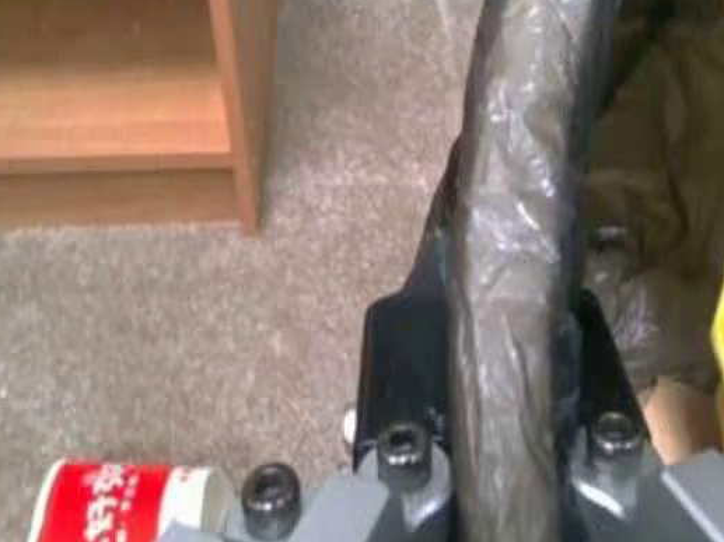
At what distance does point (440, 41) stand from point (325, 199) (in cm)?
20.0

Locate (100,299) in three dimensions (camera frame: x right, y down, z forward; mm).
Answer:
(-195, 16, 542)

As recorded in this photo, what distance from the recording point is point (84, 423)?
0.492m

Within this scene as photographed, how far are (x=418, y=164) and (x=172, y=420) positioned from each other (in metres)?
0.257

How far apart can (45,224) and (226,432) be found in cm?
22.0

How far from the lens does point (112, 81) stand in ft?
1.880

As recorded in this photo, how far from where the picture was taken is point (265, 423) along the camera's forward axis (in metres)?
0.480

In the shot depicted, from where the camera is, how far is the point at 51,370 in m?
0.511

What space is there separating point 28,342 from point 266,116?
0.754 ft

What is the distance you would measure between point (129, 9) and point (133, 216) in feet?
0.489

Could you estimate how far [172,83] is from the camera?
570 millimetres

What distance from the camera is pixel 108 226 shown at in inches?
22.81

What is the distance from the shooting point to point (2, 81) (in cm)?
57.4

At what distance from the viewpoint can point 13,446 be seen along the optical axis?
482 millimetres

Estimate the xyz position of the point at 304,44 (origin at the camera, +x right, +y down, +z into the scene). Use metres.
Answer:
(-0.054, -0.169, 0.697)

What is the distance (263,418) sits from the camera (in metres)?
0.483

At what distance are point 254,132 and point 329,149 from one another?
9.3 centimetres

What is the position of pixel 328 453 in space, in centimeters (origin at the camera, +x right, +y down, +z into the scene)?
(-2.0, 9.1, 46.8)
